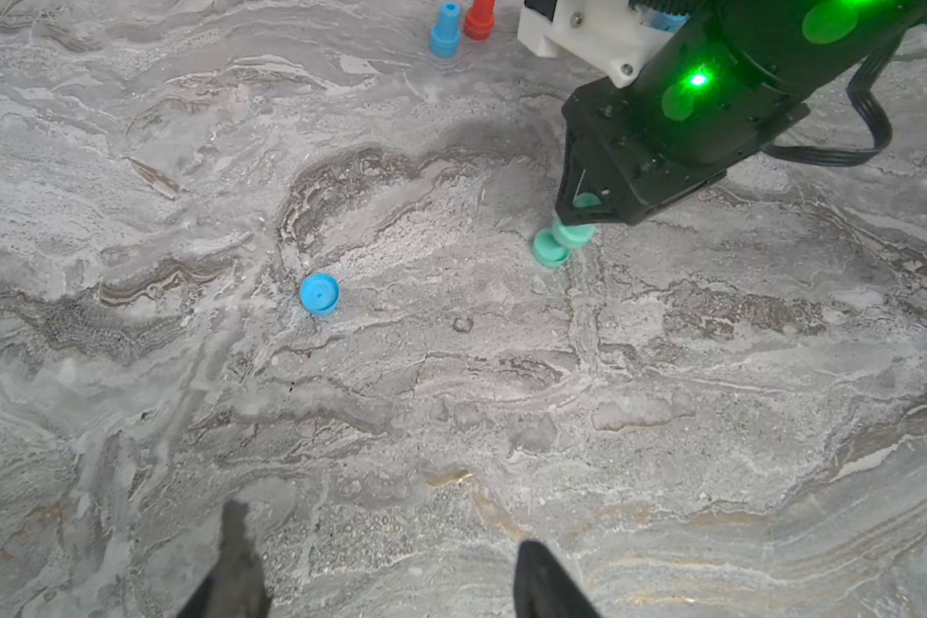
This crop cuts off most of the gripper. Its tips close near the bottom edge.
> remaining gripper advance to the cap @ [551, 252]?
284 millimetres
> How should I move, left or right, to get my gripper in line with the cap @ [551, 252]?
right
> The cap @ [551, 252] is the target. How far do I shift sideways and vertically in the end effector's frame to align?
right by 116 millimetres / down by 75 millimetres
